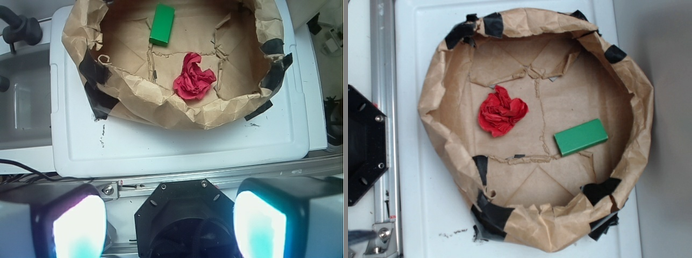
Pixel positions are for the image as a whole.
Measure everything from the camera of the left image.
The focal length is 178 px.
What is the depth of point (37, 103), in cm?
29.0
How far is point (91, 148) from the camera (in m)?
0.277
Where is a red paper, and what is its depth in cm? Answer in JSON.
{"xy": [194, 77], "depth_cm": 25.0}
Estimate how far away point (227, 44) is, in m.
0.278
